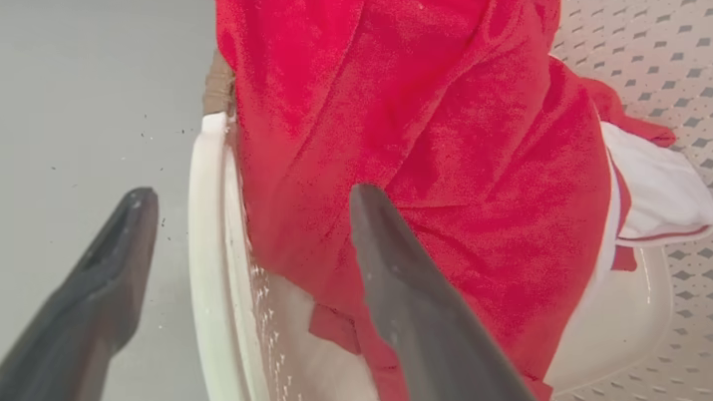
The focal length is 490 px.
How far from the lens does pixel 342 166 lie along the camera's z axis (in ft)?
0.755

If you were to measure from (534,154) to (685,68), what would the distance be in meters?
0.111

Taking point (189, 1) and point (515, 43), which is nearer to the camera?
point (515, 43)

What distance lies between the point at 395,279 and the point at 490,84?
180mm

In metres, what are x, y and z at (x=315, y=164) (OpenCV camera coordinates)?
(-0.018, -0.017, 0.223)

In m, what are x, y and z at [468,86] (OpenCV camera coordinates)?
(0.051, -0.054, 0.238)

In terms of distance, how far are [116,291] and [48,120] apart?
29.8 centimetres

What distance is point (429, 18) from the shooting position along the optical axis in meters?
0.205

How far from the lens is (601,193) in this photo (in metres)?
0.296

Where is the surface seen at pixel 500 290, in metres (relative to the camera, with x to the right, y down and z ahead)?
(0.078, 0.049, 0.293)

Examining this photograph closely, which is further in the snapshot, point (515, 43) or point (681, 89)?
point (681, 89)

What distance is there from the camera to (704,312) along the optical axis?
13.55 inches

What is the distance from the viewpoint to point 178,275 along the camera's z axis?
0.945 ft

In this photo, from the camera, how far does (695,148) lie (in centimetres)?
33.8

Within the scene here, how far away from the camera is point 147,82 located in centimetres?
33.4

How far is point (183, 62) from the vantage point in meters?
0.340

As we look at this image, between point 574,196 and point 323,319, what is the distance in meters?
0.156

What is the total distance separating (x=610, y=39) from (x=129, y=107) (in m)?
0.310

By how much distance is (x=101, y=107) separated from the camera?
323 millimetres

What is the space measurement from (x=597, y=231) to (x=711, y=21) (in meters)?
0.128
